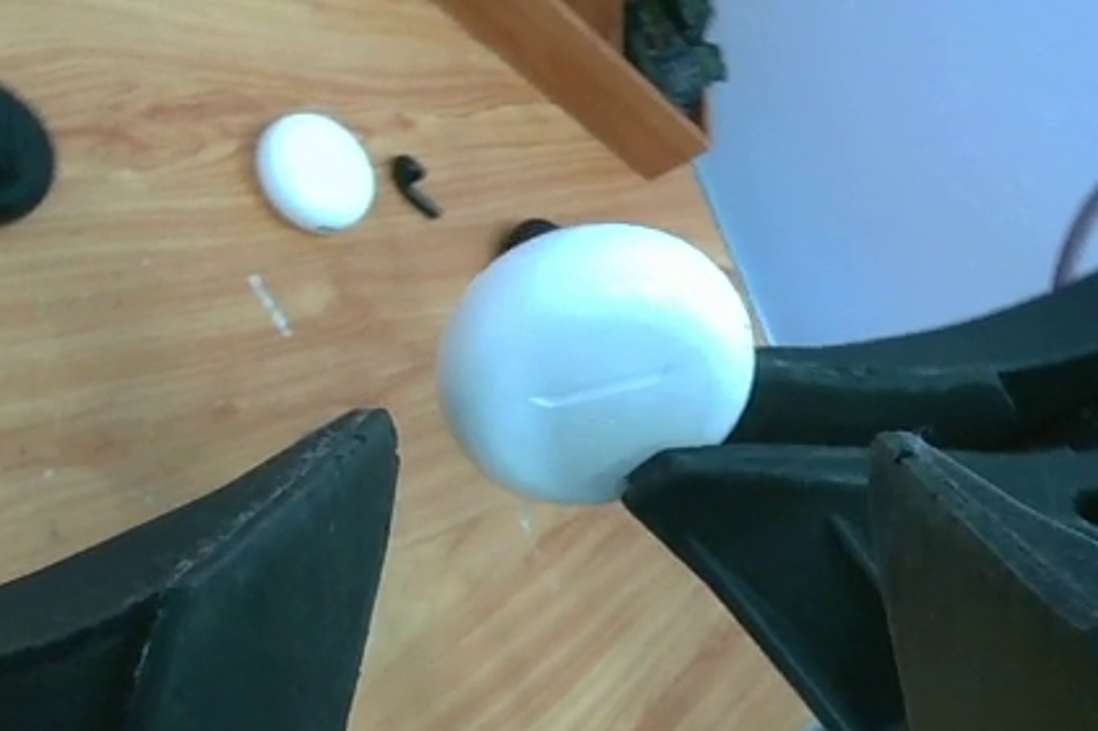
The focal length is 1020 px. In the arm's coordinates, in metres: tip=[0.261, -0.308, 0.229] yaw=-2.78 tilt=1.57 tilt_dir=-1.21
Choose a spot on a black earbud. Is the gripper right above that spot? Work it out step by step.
Black earbud: pixel (409, 170)
Where the gripper would land: (544, 483)
Offset right in the picture ≈ 0.069 m, after correcting for the viewing angle (in raw pixels, the point is left of the landing spot)
Offset up in the picture ≈ 0.258 m
Picture right, in the arm's axes = (cos(yaw), sin(yaw)) = (cos(-2.78), sin(-2.78)) = (-0.935, -0.354)
Picture up, in the arm's axes = (-sin(yaw), cos(yaw)) = (0.354, -0.935)
Move = offset right × picture right + offset up × picture up = 0.069 × (-0.935, -0.354) + 0.258 × (0.354, -0.935) = (0.027, -0.266) m
Goal = tip + move = (0.261, -0.308) + (0.027, -0.266) = (0.288, -0.574) m
Length of the move = √(0.027² + (-0.266)²) = 0.267 m
Lined up (within 0.02 m)? 0.267 ≥ 0.02, so no
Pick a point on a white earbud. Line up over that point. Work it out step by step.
White earbud: pixel (599, 344)
Where the gripper would land: (544, 483)
Offset right in the picture ≈ -0.011 m, after correcting for the viewing angle (in raw pixels, the point is right of the landing spot)
Offset up in the picture ≈ 0.011 m
Picture right, in the arm's axes = (cos(yaw), sin(yaw)) = (cos(-2.78), sin(-2.78)) = (-0.935, -0.354)
Picture up, in the arm's axes = (-sin(yaw), cos(yaw)) = (0.354, -0.935)
Move = offset right × picture right + offset up × picture up = -0.011 × (-0.935, -0.354) + 0.011 × (0.354, -0.935) = (0.014, -0.006) m
Goal = tip + move = (0.261, -0.308) + (0.014, -0.006) = (0.275, -0.314) m
Length of the move = √(0.014² + (-0.006)²) = 0.015 m
Lined up already (within 0.02 m)? 0.015 < 0.02, so yes
